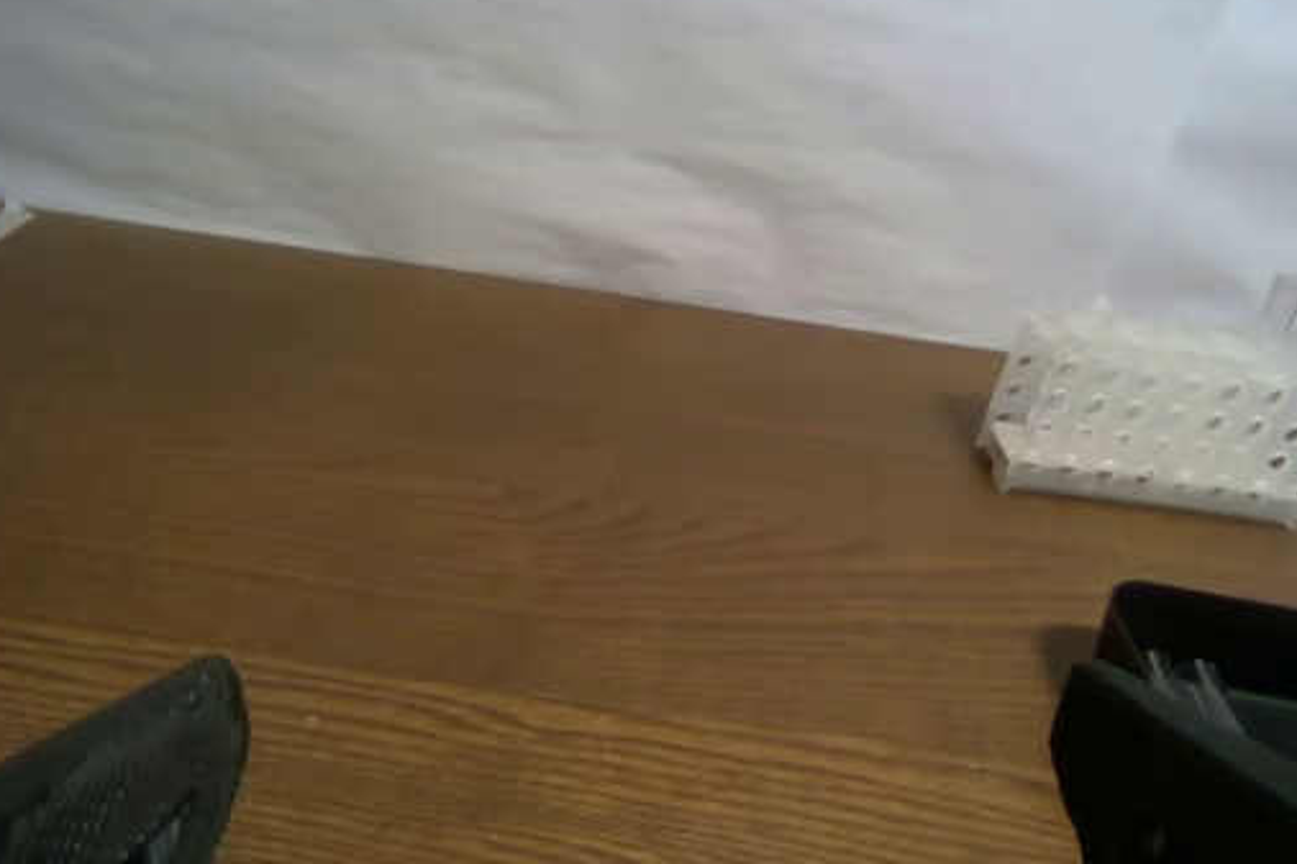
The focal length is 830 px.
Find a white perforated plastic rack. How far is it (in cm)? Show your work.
Location: (1154, 414)
Edge pixels: (1167, 506), (1189, 330)
Apparent size = √((1189 - 1167)² + (506 - 330)²) = 177 px
Physical size ≈ 9.9 cm
Distance from the camera = focal length × physical size / apparent size = 830 × 9.9 / 177 = 46.4 cm
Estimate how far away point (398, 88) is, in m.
0.56
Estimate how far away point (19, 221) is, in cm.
60.1
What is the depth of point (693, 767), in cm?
28.7
